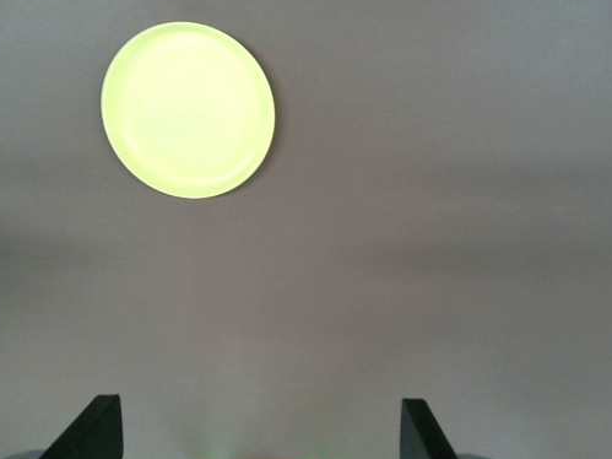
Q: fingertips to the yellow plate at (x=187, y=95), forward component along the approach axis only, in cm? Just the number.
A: 37.8
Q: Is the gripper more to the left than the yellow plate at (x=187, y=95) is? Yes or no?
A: no
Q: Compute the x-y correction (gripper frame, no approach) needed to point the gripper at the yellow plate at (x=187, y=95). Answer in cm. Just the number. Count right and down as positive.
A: [-10.6, -17.3]
